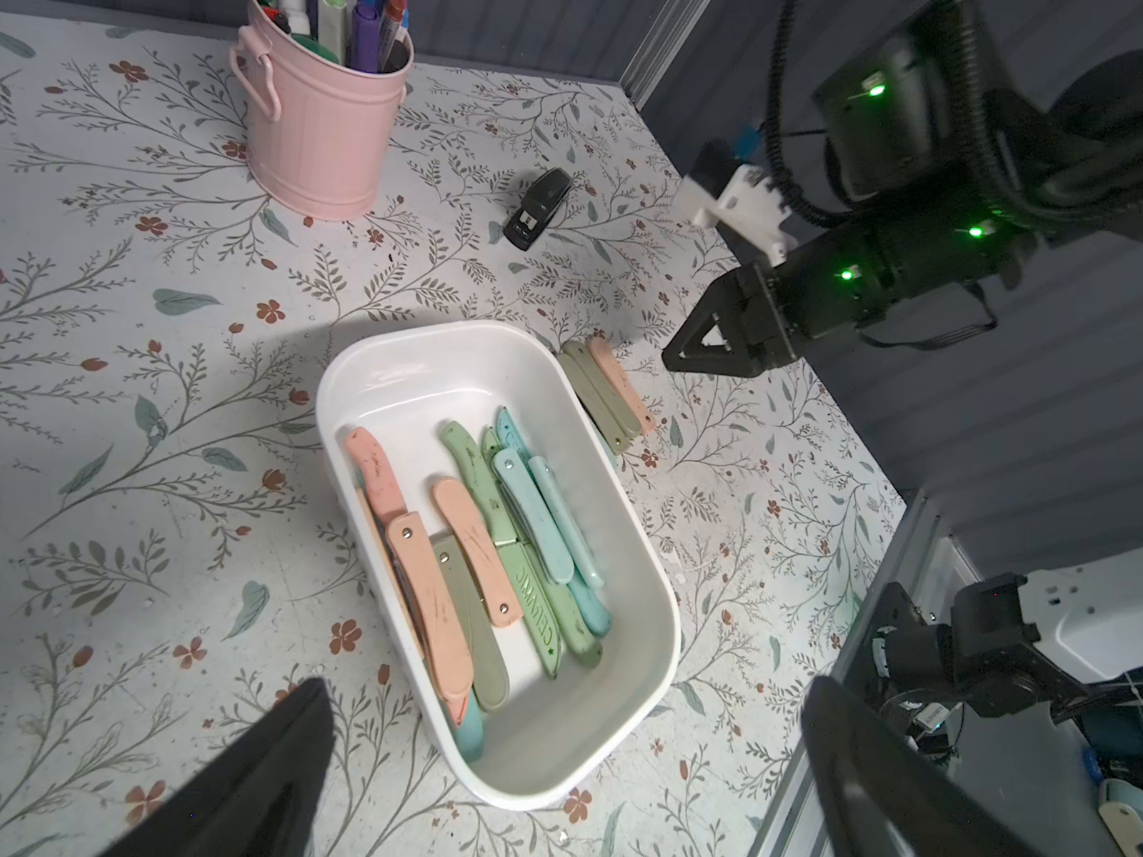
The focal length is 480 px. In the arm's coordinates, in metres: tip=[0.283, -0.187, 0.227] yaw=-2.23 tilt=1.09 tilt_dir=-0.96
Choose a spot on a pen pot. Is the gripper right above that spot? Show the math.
Pen pot: at (320, 114)
Going straight down, the gripper lands at: (365, 725)
Gap right in the picture ≈ -0.105 m
Gap up in the picture ≈ 0.307 m
Picture right, in the arm's axes = (cos(yaw), sin(yaw)) = (cos(-2.23), sin(-2.23)) = (-0.612, -0.790)
Picture up, in the arm's axes = (-sin(yaw), cos(yaw)) = (0.790, -0.612)
Move = gap right × picture right + gap up × picture up = -0.105 × (-0.612, -0.790) + 0.307 × (0.790, -0.612) = (0.307, -0.105) m
Target = tip + move = (0.283, -0.187) + (0.307, -0.105) = (0.590, -0.292) m
Length of the move = √(0.307² + (-0.105)²) = 0.324 m
Lined up (within 0.02 m)? 0.324 ≥ 0.02, so no
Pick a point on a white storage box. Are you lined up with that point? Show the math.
White storage box: at (416, 379)
Going straight down, the gripper lands at: (365, 725)
Gap right in the picture ≈ -0.010 m, ignoring height (the point only appears right of the landing spot because of the viewpoint)
Gap up in the picture ≈ 0.191 m
Picture right, in the arm's axes = (cos(yaw), sin(yaw)) = (cos(-2.23), sin(-2.23)) = (-0.612, -0.790)
Picture up, in the arm's axes = (-sin(yaw), cos(yaw)) = (0.790, -0.612)
Move = gap right × picture right + gap up × picture up = -0.010 × (-0.612, -0.790) + 0.191 × (0.790, -0.612) = (0.157, -0.109) m
Target = tip + move = (0.283, -0.187) + (0.157, -0.109) = (0.440, -0.296) m
Length of the move = √(0.157² + (-0.109)²) = 0.191 m
Lined up (within 0.02 m)? 0.191 ≥ 0.02, so no
